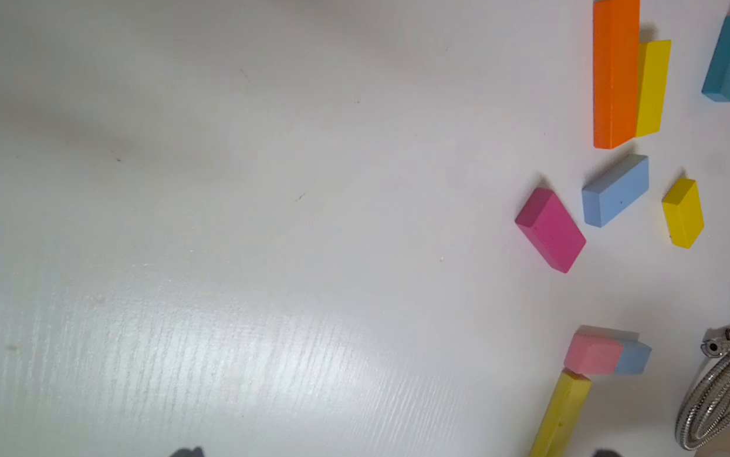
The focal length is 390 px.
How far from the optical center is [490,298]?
26.7 cm

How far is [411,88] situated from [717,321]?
0.53 m

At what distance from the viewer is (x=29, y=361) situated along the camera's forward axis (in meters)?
0.16

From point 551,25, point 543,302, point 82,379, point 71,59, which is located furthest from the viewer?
point 543,302

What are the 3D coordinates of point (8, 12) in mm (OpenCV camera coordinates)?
(-113, -64, 139)

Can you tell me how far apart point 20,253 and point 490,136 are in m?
0.23

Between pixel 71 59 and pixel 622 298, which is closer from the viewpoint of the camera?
pixel 71 59

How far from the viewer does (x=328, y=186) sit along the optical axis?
0.648 feet

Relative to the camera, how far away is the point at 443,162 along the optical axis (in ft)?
0.73

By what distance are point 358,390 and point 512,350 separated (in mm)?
131

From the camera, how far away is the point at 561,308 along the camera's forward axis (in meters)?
0.31

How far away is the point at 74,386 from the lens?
0.17 metres

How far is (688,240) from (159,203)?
0.44 m

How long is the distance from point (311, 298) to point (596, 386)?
32.0 cm

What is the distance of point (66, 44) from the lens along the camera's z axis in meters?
0.15

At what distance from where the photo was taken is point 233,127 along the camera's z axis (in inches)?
6.83

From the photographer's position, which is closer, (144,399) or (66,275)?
(66,275)

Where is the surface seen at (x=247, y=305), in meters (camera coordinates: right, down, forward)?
(-0.055, 0.035, 0.194)

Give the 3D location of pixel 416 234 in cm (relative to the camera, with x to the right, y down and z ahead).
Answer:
(3.1, 0.3, 22.7)

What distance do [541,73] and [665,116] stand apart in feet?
0.50

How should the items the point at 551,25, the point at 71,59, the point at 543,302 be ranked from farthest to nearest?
the point at 543,302 → the point at 551,25 → the point at 71,59

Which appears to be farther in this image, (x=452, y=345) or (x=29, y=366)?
(x=452, y=345)

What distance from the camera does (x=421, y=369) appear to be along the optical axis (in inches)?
10.01
